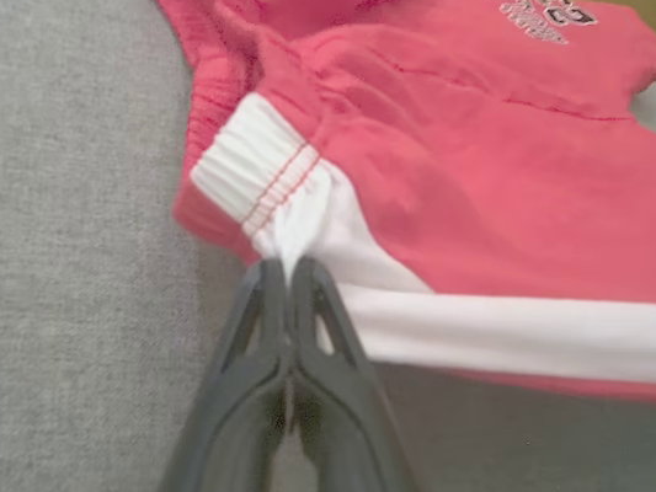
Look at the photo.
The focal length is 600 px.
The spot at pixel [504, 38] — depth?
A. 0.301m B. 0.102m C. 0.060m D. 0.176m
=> A.
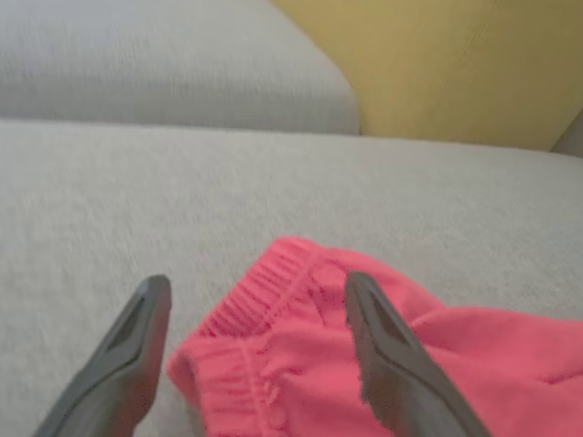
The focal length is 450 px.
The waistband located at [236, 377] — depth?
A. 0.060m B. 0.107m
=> B.
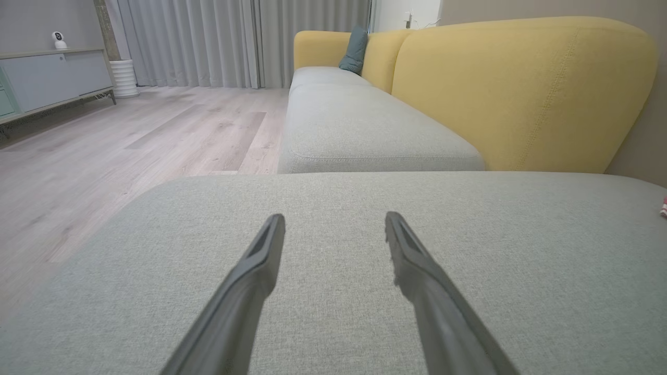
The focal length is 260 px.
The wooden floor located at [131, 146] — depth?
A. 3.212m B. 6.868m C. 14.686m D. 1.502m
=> D.
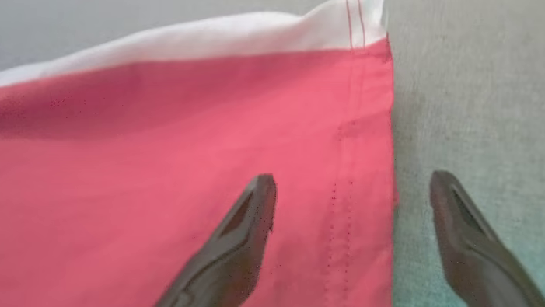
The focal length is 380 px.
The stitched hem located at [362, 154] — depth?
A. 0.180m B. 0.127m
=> B.
